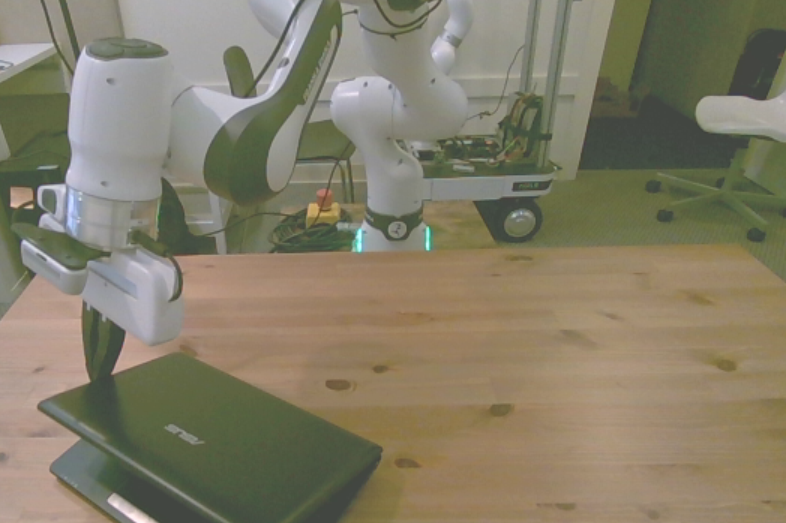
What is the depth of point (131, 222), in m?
0.536
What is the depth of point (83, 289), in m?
0.595
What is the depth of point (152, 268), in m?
0.528
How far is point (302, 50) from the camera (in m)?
0.582
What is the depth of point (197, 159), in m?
0.555
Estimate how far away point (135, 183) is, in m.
0.525
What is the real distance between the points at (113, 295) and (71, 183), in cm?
11.0
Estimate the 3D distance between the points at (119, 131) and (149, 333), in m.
0.179
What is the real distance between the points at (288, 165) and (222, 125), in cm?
7.2
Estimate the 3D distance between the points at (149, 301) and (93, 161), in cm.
13.1
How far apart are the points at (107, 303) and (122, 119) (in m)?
0.180
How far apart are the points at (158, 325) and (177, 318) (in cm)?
2.2
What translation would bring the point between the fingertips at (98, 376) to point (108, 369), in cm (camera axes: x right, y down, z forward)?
1.4, -0.9, -0.8
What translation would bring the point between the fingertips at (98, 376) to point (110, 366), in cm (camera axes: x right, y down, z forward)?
1.6, -1.3, -0.9
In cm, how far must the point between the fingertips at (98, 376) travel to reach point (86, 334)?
5.3
